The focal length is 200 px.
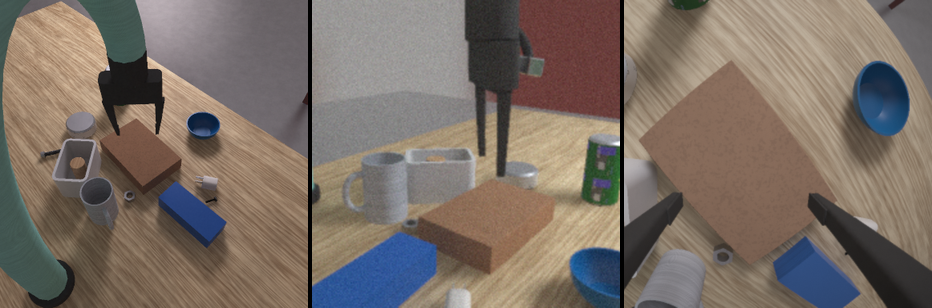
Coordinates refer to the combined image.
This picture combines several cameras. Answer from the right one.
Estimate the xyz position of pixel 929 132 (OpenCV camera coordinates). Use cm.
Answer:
(28.2, -3.8, 29.9)

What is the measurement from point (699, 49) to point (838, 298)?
1.320ft

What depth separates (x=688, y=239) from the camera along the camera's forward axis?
0.234m

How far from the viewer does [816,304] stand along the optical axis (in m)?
0.244

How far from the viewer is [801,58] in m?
0.236

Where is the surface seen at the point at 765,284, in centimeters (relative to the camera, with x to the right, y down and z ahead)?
(-1.0, 20.0, 26.7)

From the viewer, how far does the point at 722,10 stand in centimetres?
20.8

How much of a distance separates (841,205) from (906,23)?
4.969 feet

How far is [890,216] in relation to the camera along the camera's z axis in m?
0.298

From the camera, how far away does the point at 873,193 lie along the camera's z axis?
0.283 m

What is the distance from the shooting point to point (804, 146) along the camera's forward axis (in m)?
0.250

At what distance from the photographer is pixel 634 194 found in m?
0.153

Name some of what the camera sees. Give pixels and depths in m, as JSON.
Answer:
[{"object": "block", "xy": [814, 276], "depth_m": 0.233}, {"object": "mug", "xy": [674, 282], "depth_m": 0.168}, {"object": "box", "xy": [737, 163], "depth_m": 0.194}, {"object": "nut", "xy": [722, 258], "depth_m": 0.240}, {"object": "bowl", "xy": [881, 98], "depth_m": 0.263}]

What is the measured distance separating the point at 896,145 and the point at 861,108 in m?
0.117

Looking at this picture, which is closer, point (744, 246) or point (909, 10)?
point (744, 246)

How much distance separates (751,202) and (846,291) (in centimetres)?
21.9
